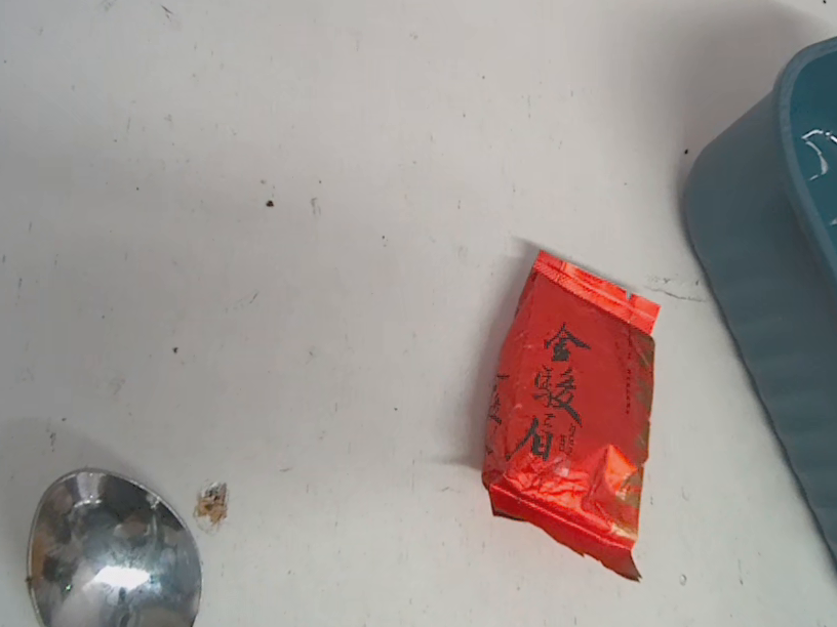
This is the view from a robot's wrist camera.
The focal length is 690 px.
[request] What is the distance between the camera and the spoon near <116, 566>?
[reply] 161 mm.
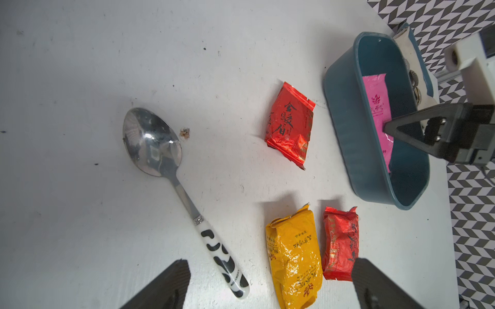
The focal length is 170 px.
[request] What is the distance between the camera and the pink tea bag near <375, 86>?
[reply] 279 mm.
